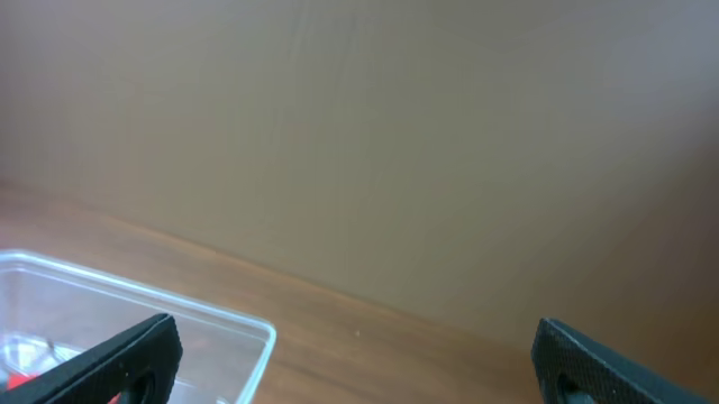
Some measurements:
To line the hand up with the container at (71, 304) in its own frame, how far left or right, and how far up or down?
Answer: left 31.1 cm and down 19.5 cm
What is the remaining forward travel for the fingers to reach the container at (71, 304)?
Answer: 23.6 cm
